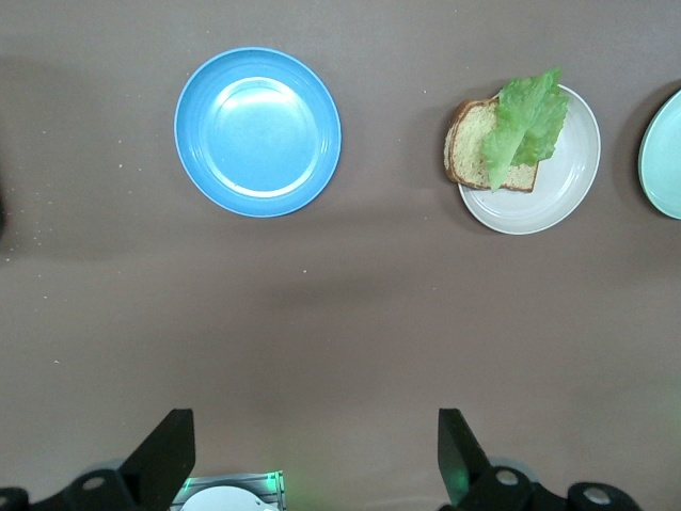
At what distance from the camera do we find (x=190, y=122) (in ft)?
1.637

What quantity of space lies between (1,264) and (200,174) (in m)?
0.294

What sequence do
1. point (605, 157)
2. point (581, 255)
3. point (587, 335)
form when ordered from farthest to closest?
point (587, 335)
point (581, 255)
point (605, 157)

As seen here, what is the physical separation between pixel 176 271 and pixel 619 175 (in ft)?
2.099

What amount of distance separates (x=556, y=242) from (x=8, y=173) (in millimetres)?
742

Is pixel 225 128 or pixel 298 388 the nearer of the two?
pixel 225 128

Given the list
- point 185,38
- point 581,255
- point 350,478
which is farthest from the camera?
point 350,478

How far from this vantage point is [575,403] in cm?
70.4

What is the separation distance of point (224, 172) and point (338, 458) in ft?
1.635

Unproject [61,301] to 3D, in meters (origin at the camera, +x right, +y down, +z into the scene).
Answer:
(-0.383, 0.063, 0.566)

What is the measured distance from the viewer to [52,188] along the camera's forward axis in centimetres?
52.1

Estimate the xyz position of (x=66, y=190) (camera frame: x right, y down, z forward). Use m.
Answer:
(-0.346, -0.082, 0.523)

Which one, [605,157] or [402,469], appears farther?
[402,469]

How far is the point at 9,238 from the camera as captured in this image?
1.752ft

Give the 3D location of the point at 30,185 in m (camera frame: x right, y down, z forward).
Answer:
(-0.388, -0.088, 0.517)

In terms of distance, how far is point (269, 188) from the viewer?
53.8 centimetres

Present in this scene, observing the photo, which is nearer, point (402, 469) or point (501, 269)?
point (501, 269)

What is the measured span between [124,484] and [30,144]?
21.61 inches

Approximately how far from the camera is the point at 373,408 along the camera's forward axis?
2.188ft

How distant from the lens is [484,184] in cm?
53.0

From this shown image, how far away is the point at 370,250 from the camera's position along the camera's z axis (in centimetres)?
58.5

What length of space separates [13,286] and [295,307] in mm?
378

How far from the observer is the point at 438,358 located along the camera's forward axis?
0.650 meters
